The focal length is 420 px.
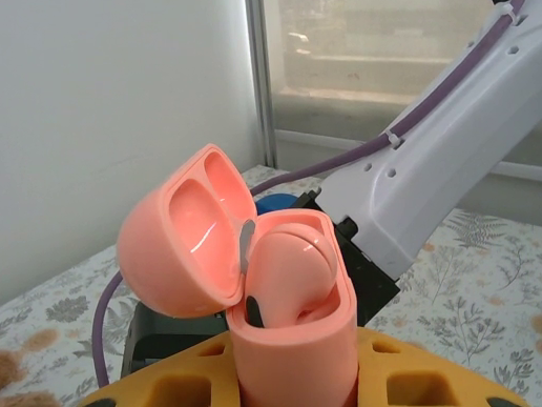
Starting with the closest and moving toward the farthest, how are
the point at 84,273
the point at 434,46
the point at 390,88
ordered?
the point at 84,273 < the point at 434,46 < the point at 390,88

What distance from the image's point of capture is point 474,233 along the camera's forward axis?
693 millimetres

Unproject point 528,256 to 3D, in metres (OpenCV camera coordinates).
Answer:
(0.404, 0.082, 0.625)

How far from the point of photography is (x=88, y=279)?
686mm

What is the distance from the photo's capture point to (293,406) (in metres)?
0.061

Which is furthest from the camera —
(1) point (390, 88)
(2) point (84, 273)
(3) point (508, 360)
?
(1) point (390, 88)

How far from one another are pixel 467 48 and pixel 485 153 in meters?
0.069

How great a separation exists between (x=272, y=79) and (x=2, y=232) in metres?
0.667

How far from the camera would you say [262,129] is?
3.468ft

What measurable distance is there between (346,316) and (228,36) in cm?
96.7

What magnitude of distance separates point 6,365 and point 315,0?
0.847 meters

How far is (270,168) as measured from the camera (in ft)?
3.417

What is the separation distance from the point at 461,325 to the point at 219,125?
0.679 meters

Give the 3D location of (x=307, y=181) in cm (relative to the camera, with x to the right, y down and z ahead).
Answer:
(8.4, -5.1, 94.9)

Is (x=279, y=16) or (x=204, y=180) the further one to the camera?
(x=279, y=16)

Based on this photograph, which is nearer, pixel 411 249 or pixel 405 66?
pixel 411 249

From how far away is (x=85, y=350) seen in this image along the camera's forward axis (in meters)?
0.544

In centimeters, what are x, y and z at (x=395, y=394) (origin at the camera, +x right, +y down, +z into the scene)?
(2.2, 3.3, 7.0)

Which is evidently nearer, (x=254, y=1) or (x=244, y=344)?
(x=244, y=344)

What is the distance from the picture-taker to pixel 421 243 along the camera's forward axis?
242 mm

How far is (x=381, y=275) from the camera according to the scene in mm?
234

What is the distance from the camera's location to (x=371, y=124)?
0.946m

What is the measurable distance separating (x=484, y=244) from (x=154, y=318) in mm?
597
